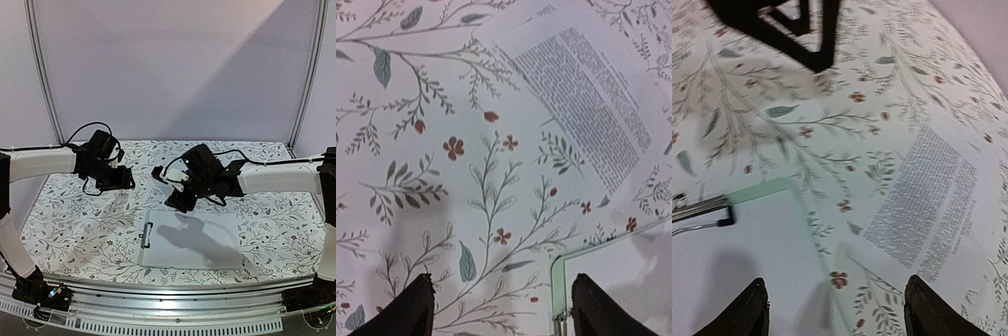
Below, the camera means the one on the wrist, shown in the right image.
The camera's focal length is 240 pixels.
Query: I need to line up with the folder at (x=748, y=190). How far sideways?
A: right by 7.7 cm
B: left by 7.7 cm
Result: B
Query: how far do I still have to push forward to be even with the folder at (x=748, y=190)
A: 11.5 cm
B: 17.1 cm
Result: A
